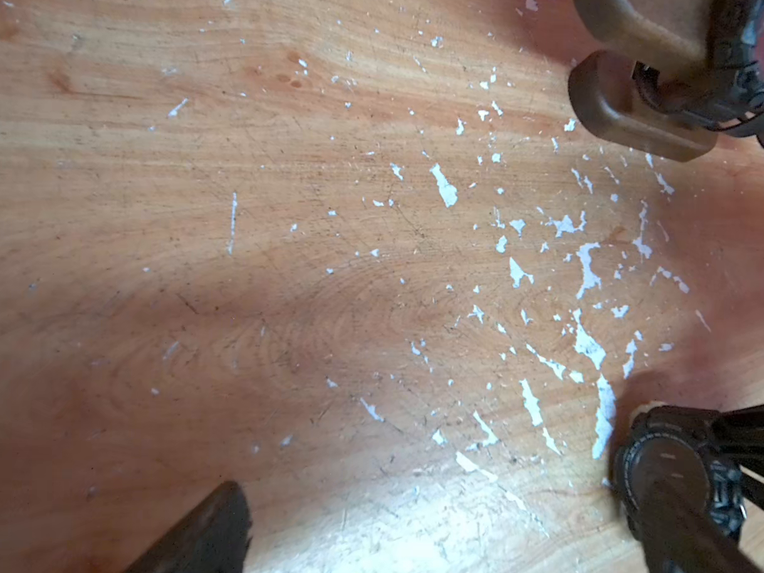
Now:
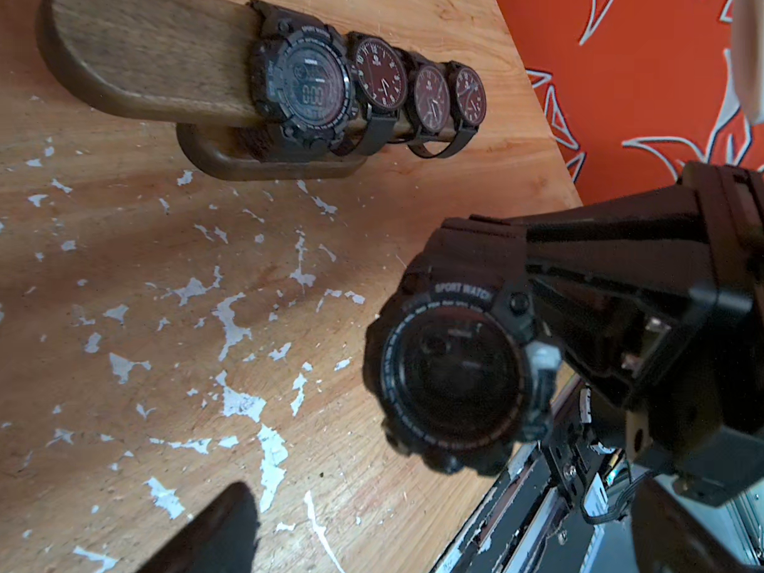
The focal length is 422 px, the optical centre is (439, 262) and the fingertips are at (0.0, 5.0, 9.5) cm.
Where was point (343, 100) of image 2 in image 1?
out of view
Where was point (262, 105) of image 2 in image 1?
[725, 48]
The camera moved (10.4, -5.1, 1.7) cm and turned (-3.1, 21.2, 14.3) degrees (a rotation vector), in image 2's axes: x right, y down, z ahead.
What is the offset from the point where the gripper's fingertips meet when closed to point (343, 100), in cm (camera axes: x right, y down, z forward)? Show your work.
Match in image 1: out of view, so can't triangulate
Estimated depth ≈ 21.6 cm
Right of the camera ≈ -5.0 cm
Down from the camera ≈ -7.8 cm
From the fingertips = (right, down, depth) - fingertips = (-5.0, -7.8, 21.6) - (0.0, 5.0, 9.5) = (-5.0, -12.8, 12.1) cm
If I closed now, would that point be between the fingertips? no
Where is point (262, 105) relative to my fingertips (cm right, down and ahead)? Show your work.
Match in image 1: (725, 48)
Lens distortion: small
With the camera's turn undone = (725, 48) rotated by (3.1, -21.2, -14.3) degrees = (488, 10)
Disparity in x = 488 - 262 = 226 px
Pixels from centre = 488 - 439 = 49 px
Depth = (focal length × move right - pixels from centre × move ahead) / disparity = (422 × 10.4 - 49 × 1.7) / 226 = (4388.8 - 83.3) / 226 = 4305.5 / 226 = 19.1 cm
Right of the camera ≈ -8.0 cm
Down from the camera ≈ -6.7 cm
From the fingertips = (right, down, depth) - fingertips = (-8.0, -6.7, 19.1) - (0.0, 5.0, 9.5) = (-8.0, -11.7, 9.6) cm
If I closed now, would that point be between the fingertips? no
